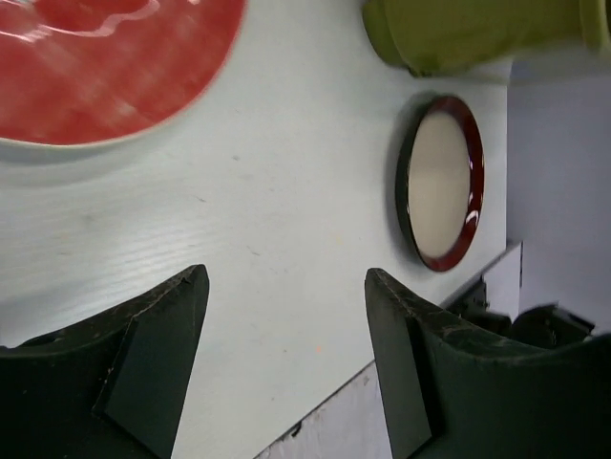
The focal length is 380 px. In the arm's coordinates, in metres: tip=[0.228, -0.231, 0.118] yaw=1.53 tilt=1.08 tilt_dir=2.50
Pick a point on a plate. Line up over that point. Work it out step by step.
Plate: at (440, 166)
Going straight down, the gripper lands at: (164, 253)
Error right in the picture ≈ 0.348 m
Error up in the picture ≈ 0.077 m
Picture right, in the arm's axes = (cos(yaw), sin(yaw)) = (cos(1.53), sin(1.53)) = (0.041, 0.999)
Picture up, in the arm's axes = (-sin(yaw), cos(yaw)) = (-0.999, 0.041)
Move = error right · picture right + error up · picture up = 0.348 · (0.041, 0.999) + 0.077 · (-0.999, 0.041) = (-0.063, 0.351) m
Target = tip + move = (0.228, -0.231) + (-0.063, 0.351) = (0.165, 0.120) m
Distance to move = √((-0.063)² + 0.351²) = 0.357 m
Lined up to begin with (within 0.02 m)? 0.357 ≥ 0.02, so no
